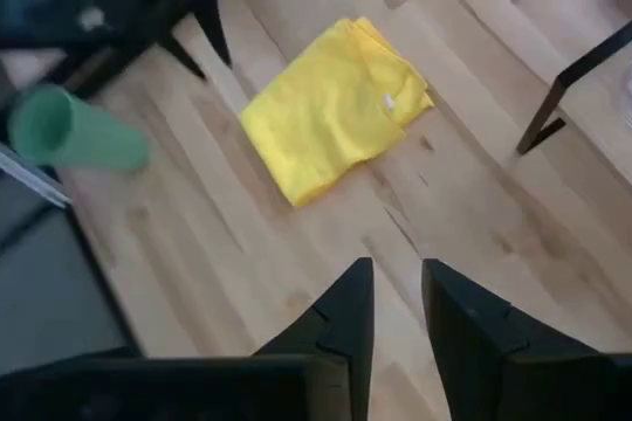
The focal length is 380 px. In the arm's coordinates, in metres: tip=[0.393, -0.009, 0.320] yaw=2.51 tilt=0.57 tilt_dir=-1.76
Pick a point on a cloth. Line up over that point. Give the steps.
Cloth: at (327, 117)
Going straight down, the gripper lands at: (457, 267)
Gap right in the image ~ -0.148 m
Gap up in the image ~ 0.180 m
Image right, in the arm's axes = (cos(yaw), sin(yaw)) = (cos(2.51), sin(2.51)) = (-0.807, 0.590)
Image up, in the arm's axes = (-sin(yaw), cos(yaw)) = (-0.590, -0.807)
Move = gap right * image right + gap up * image up = -0.148 * (-0.807, 0.590) + 0.180 * (-0.590, -0.807) = (0.013, -0.233) m
Target = tip + move = (0.393, -0.009) + (0.013, -0.233) = (0.406, -0.242) m
Length of the move = sqrt(0.013**2 + (-0.233)**2) = 0.233 m
Already lined up (within 0.02 m)? 0.233 >= 0.02, so no
